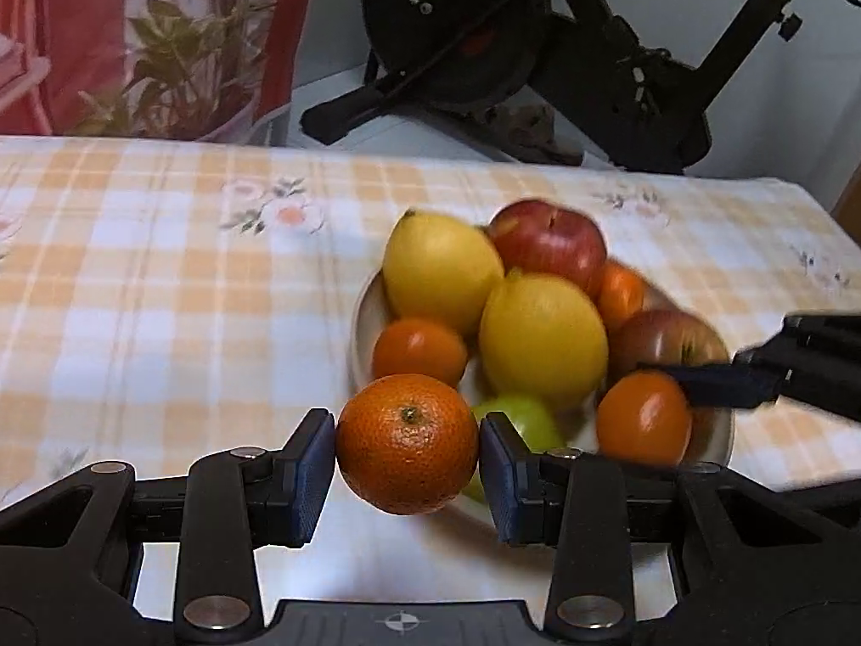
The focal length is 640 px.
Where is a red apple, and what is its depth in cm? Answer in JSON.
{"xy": [536, 234], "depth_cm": 30.9}
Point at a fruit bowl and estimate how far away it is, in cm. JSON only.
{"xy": [711, 445], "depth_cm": 27.2}
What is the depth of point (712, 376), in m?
0.212
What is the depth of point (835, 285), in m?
0.443
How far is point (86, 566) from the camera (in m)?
0.065
